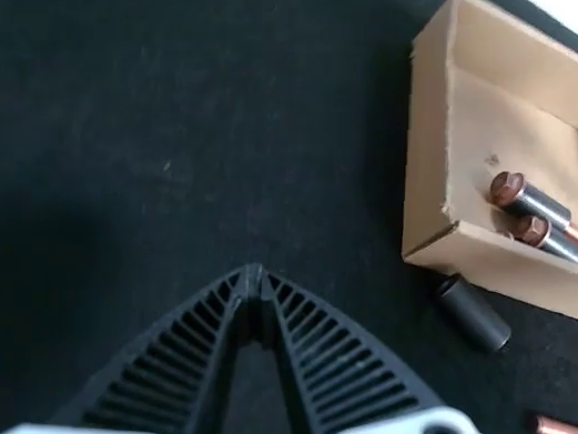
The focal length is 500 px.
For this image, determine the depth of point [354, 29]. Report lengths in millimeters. 303 millimeters
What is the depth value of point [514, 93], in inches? 13.0 inches
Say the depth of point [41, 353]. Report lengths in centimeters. 16.4 centimeters
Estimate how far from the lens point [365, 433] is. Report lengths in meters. 0.076 meters
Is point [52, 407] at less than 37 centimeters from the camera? Yes
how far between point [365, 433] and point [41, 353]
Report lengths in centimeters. 12.6 centimeters
